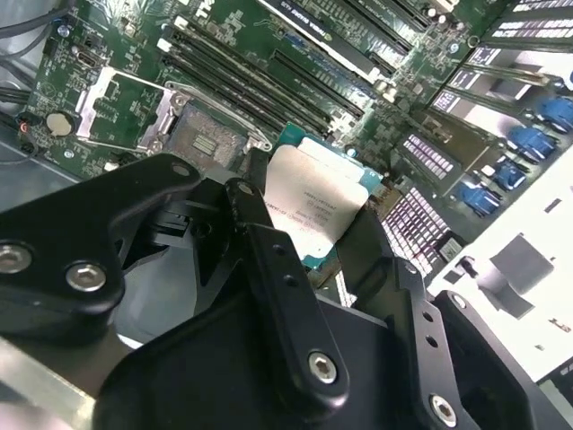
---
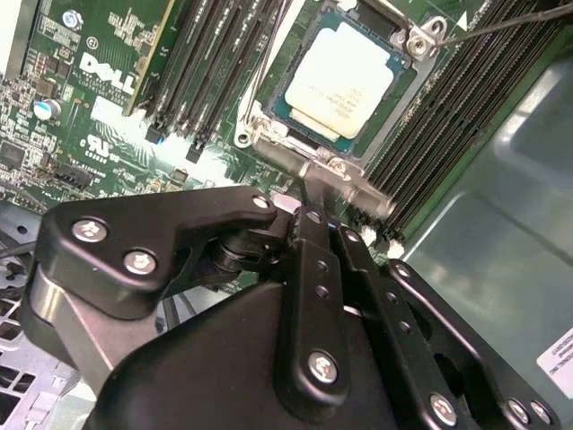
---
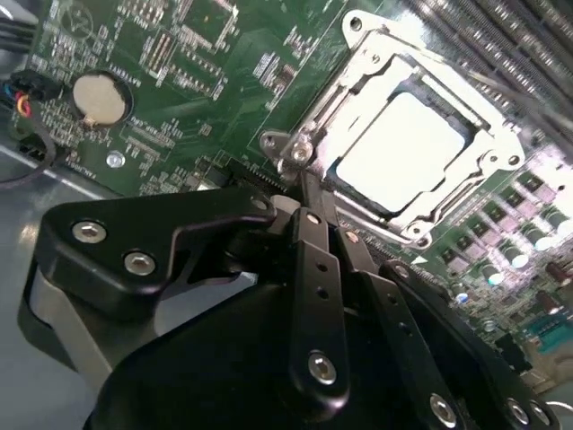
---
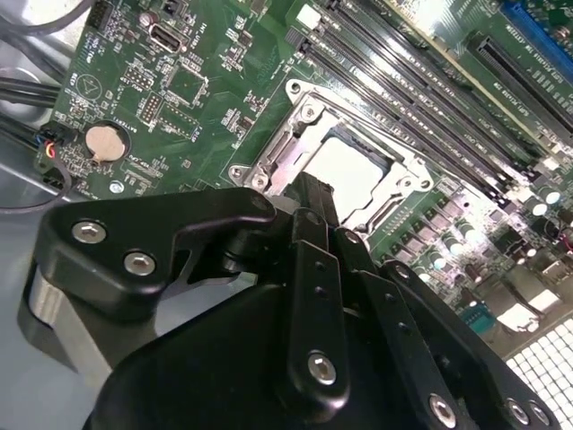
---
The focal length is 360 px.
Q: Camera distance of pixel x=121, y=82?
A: 177 millimetres
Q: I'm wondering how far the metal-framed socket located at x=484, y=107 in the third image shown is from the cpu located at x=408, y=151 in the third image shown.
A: 36 millimetres
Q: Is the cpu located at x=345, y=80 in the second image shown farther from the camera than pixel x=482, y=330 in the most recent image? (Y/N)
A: N
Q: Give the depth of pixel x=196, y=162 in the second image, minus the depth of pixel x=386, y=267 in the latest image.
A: 77 millimetres
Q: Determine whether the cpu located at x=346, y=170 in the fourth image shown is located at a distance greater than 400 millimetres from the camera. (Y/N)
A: N
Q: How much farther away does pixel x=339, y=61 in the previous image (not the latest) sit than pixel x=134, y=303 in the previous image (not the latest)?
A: 72 millimetres
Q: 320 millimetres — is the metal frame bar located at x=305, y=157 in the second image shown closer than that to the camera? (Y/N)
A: Y
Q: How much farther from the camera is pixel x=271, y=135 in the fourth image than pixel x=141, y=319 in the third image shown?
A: 122 millimetres
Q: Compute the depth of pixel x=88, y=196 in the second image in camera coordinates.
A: 200 millimetres
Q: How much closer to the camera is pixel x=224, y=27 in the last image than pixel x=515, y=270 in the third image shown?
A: 31 millimetres
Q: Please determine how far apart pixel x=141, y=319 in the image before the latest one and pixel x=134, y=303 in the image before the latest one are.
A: 6 millimetres
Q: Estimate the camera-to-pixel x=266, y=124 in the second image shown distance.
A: 182 millimetres
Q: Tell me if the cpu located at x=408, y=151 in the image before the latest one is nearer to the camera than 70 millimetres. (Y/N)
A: N
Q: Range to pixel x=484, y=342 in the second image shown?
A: 101 millimetres
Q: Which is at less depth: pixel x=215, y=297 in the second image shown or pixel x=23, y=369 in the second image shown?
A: Pixel x=23, y=369 in the second image shown
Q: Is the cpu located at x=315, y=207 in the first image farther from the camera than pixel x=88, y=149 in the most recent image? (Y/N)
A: N
